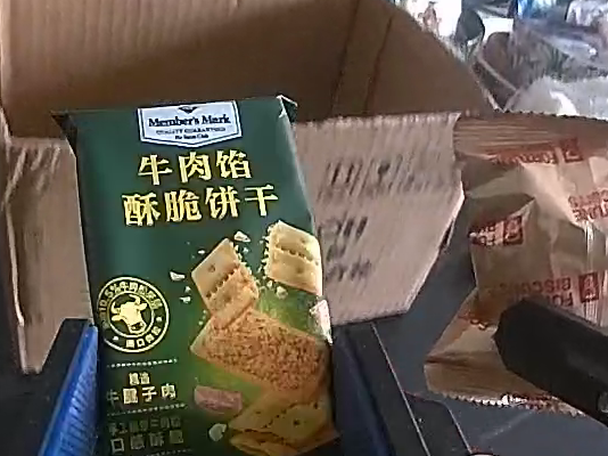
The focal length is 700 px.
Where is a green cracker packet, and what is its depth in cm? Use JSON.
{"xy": [202, 250], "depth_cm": 12.9}
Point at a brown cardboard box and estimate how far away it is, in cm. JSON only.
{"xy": [379, 90], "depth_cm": 42.1}
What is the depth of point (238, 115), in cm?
14.4
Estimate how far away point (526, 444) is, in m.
0.338
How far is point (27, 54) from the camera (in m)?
0.382
